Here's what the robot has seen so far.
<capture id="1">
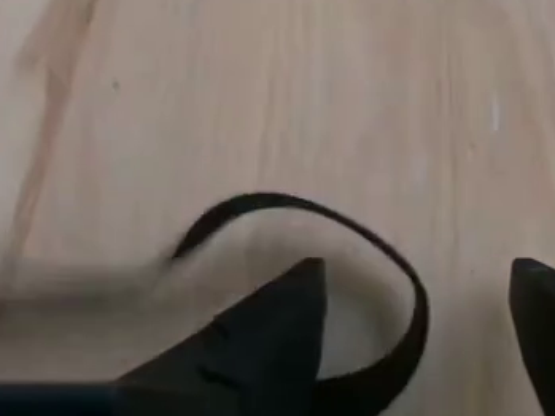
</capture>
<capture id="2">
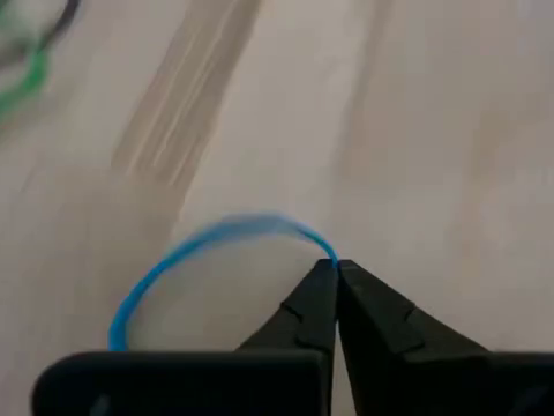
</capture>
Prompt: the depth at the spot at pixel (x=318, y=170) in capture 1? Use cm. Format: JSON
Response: {"estimate_cm": 12.1}

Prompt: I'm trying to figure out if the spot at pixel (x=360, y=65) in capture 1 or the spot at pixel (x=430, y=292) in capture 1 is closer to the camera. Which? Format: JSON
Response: {"estimate": "spot at pixel (x=430, y=292) in capture 1"}

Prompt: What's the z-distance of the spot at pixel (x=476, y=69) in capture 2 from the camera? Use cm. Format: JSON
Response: {"estimate_cm": 14.9}

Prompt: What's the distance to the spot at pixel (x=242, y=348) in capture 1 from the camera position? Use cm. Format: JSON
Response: {"estimate_cm": 6.9}

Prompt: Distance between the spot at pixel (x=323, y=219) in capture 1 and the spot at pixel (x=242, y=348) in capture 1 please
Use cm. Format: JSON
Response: {"estimate_cm": 5.2}

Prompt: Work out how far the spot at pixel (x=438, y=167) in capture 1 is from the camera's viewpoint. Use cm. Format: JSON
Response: {"estimate_cm": 12.0}

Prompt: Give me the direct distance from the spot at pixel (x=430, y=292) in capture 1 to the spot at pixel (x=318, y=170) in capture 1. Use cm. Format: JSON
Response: {"estimate_cm": 3.8}

